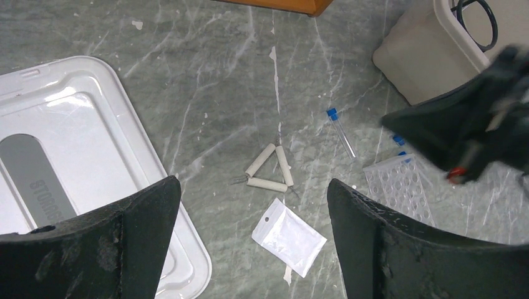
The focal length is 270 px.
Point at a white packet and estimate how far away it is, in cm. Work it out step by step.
Pixel: (281, 233)
Endpoints: (276, 255), (302, 221)
Span in pixels = sqrt((302 - 276)**2 + (255 - 221)**2) = 43 px
True span ~ 5.6 cm
Depth = focal length * true span / span in pixels = 270 * 5.6 / 43 = 35.2 cm
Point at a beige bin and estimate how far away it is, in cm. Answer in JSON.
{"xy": [428, 57], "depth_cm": 37.1}
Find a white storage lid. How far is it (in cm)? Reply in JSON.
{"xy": [67, 107], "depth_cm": 27.5}
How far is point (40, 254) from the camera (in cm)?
5.6
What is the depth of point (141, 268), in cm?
10.3
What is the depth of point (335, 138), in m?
0.405
